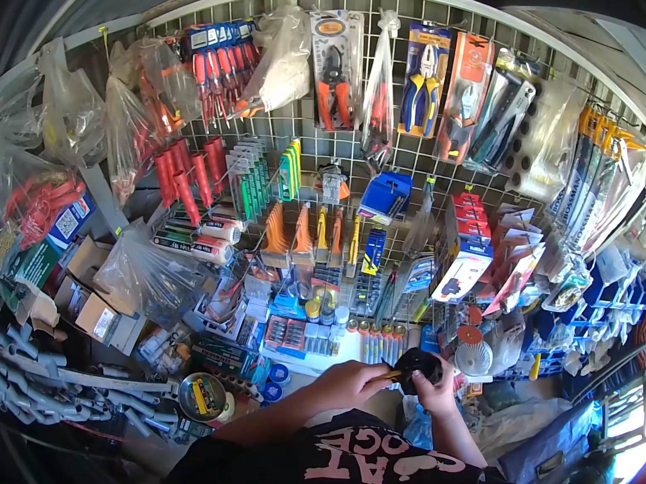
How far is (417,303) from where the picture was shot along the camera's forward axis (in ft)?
3.746

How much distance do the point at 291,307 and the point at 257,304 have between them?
0.206 meters

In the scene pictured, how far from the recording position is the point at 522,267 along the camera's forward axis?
464 mm

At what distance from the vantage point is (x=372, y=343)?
1217 mm

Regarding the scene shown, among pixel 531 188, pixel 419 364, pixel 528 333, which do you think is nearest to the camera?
pixel 419 364

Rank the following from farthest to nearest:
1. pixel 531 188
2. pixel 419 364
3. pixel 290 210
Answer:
pixel 290 210 → pixel 531 188 → pixel 419 364

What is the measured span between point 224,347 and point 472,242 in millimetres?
1094

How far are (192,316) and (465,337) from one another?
1216mm

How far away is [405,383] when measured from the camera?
36.2cm

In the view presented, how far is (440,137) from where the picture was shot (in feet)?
1.602

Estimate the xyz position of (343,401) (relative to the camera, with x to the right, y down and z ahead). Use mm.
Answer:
(32, 256, 351)

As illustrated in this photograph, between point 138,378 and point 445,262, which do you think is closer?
point 445,262

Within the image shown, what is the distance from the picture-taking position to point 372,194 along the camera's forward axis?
2.071 feet

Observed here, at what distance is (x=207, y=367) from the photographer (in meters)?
1.067

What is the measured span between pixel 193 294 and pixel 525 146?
1073 mm

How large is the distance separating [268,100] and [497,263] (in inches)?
26.22

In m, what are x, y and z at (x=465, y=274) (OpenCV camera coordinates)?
(0.332, 0.077, 0.525)

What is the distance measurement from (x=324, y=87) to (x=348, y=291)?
0.924m

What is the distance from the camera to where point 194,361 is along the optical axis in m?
1.064

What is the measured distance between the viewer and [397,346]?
3.972 ft

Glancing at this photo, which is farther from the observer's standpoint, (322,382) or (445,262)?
(445,262)

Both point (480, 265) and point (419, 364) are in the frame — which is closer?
point (419, 364)

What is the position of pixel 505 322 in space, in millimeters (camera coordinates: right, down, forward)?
(750, 342, 818)
